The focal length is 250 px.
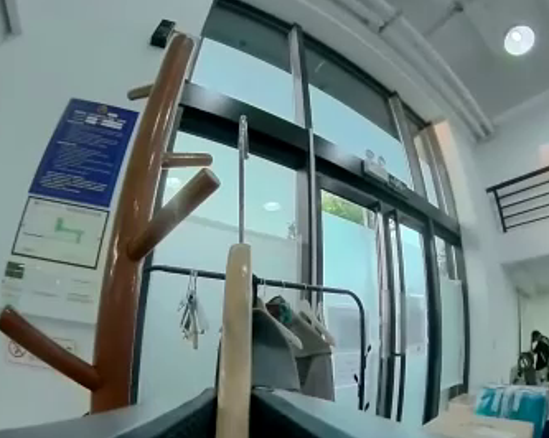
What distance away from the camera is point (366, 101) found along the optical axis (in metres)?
2.91

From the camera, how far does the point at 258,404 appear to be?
0.09 m

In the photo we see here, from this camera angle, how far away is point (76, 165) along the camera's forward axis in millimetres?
713

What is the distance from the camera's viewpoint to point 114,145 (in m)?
0.81

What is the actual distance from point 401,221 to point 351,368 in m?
1.41

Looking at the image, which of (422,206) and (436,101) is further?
(436,101)

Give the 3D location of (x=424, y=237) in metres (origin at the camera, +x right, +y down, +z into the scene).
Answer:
(1.566, 0.156, 2.443)

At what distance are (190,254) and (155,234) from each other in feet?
3.48

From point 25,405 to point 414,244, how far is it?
9.424ft

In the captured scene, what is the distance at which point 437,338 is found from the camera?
202.8 cm

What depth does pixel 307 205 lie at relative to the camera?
5.247 ft

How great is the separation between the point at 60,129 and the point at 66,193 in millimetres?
275

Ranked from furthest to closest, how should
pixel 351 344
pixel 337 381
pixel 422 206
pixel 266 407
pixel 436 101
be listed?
pixel 436 101 > pixel 422 206 > pixel 351 344 > pixel 337 381 > pixel 266 407

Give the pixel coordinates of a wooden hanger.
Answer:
(233, 363)

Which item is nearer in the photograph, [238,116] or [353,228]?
[238,116]

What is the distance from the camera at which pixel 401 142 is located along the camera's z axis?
3.01 meters

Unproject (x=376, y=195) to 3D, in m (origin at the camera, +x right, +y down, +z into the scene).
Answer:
(0.855, -0.212, 2.066)

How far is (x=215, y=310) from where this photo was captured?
3.437 feet
